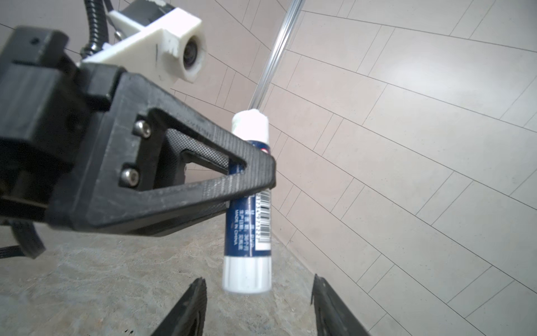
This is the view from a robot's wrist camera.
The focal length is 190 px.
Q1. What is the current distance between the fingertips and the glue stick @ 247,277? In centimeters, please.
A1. 1.1 centimeters in a straight line.

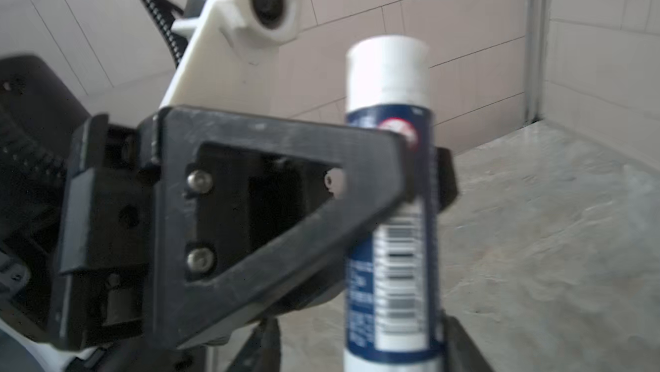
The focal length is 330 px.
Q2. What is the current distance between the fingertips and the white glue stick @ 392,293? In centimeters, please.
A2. 2.8 centimeters in a straight line.

